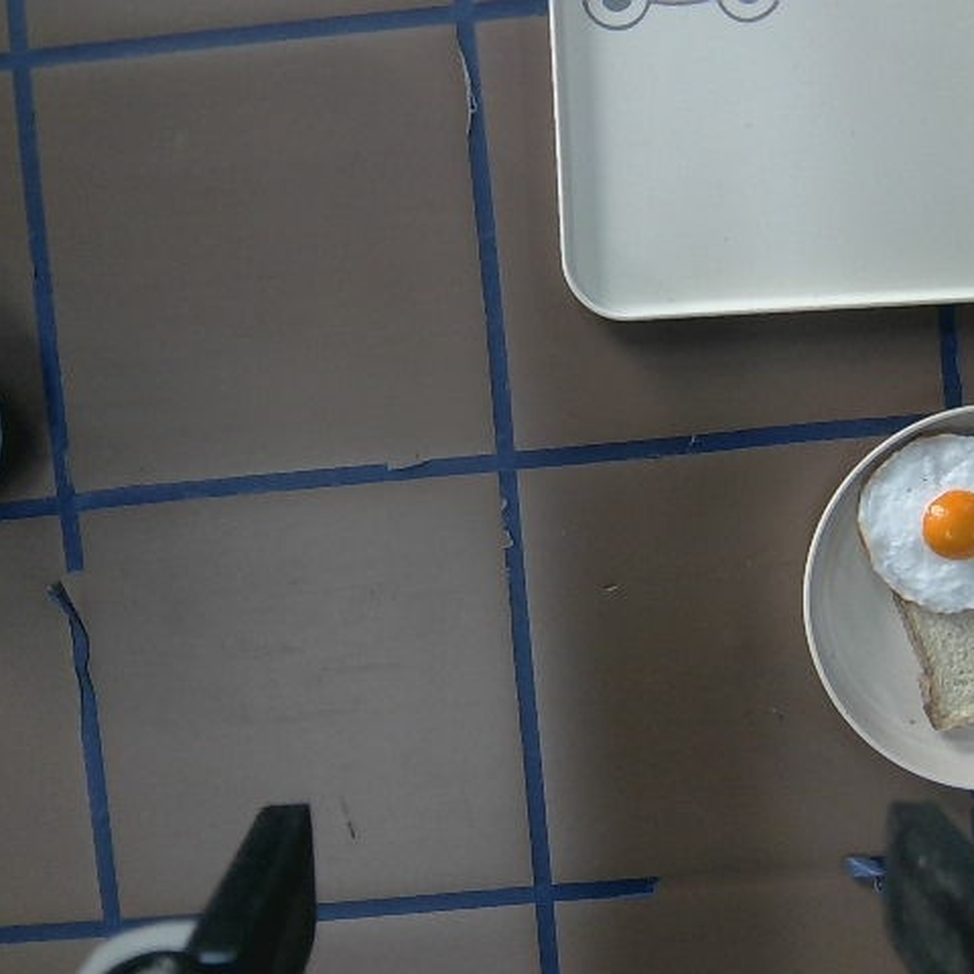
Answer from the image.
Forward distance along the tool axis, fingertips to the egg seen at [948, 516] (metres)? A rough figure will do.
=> 0.31 m.
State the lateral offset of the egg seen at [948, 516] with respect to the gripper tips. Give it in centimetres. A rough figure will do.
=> 20 cm to the right.
